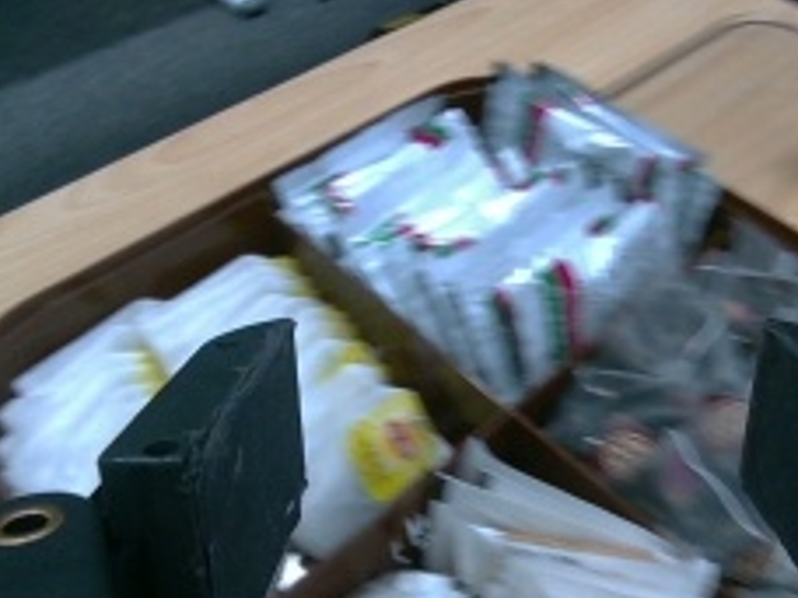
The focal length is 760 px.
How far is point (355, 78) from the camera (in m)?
0.43
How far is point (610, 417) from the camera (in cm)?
24.2
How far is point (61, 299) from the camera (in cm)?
24.5
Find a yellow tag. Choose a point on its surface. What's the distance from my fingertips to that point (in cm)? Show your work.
Where the fingertips would meet: at (540, 409), depth ≈ 11.2 cm
Yellow tag: at (393, 438), depth ≈ 25.5 cm
Ahead = object depth − fingertip depth = 25.5 − 11.2 = 14.3 cm
Right of the fingertips ≈ -3.6 cm
Down from the fingertips ≈ 1.2 cm
Distance = √(ahead² + right² + down²) = √(14.3² + (-3.6)² + 1.2²) = 14.8 cm
